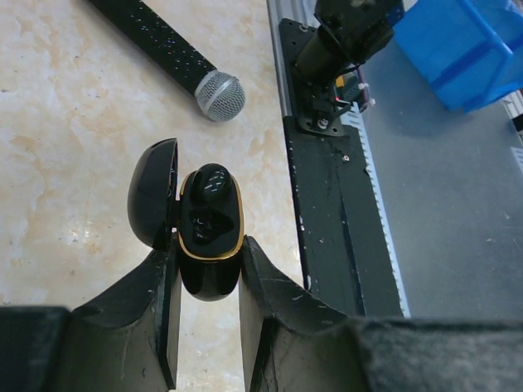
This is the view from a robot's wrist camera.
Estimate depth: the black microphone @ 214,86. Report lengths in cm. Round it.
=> 37 cm
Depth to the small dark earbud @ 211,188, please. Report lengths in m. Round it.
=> 0.13 m
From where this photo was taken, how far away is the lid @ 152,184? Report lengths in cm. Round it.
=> 12 cm
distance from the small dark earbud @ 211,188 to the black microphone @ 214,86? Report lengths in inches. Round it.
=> 10 in
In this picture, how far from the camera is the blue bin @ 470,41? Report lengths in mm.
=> 532 mm
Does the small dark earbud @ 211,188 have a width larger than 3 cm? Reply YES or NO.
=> NO
